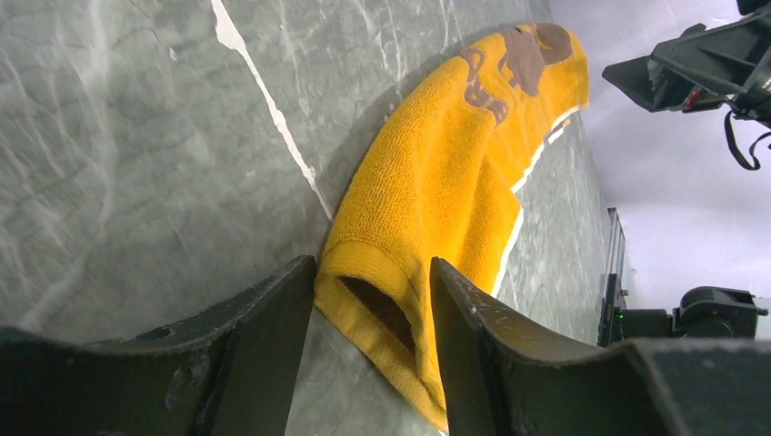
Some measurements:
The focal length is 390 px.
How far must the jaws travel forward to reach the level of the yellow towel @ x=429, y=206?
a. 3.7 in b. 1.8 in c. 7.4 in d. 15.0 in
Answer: b.
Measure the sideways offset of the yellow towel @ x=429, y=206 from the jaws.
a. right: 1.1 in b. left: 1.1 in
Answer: a.
